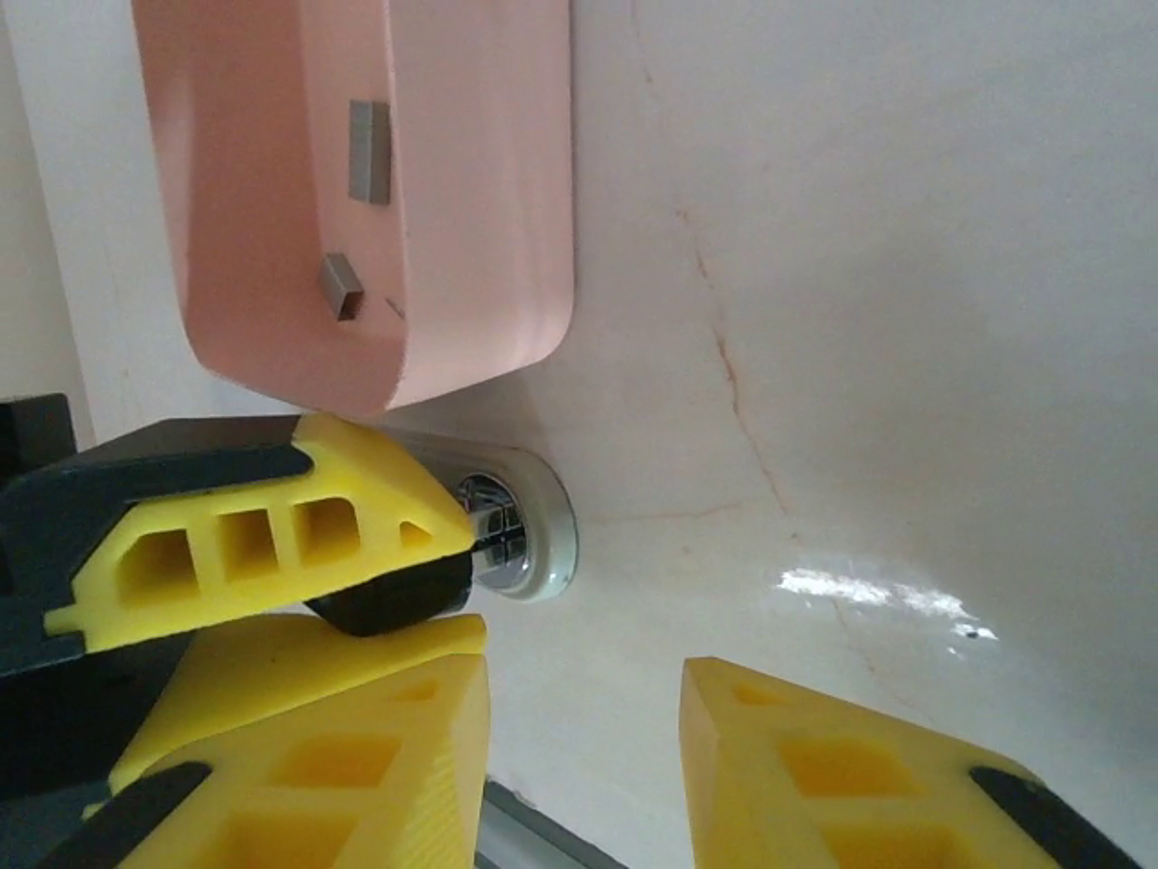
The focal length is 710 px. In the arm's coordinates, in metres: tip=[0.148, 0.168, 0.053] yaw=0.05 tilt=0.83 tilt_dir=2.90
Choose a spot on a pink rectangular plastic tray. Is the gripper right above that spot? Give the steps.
Pink rectangular plastic tray: at (489, 218)
Where the gripper would land: (774, 583)
Error right in the picture ~ -0.044 m
Error up in the picture ~ 0.061 m
Picture right, in the arm's axes = (cos(yaw), sin(yaw)) = (cos(0.05), sin(0.05)) = (0.999, 0.050)
Picture up, in the arm's axes = (-sin(yaw), cos(yaw)) = (-0.050, 0.999)
Move = error right * picture right + error up * picture up = -0.044 * (0.999, 0.050) + 0.061 * (-0.050, 0.999) = (-0.047, 0.059) m
Target = tip + move = (0.148, 0.168) + (-0.047, 0.059) = (0.101, 0.227) m
Length of the move = sqrt((-0.047)**2 + 0.059**2) = 0.075 m
Lined up (within 0.02 m)? 0.075 >= 0.02, so no
